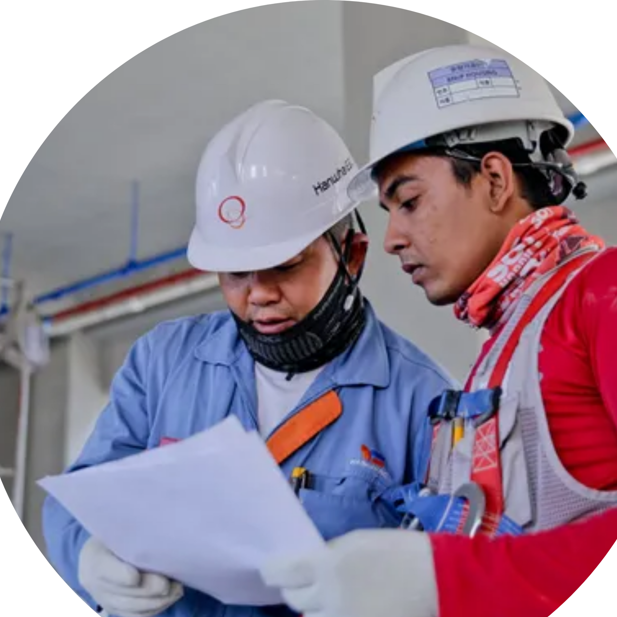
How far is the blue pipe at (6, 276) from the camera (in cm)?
300.8
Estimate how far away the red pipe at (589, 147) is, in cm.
234.8
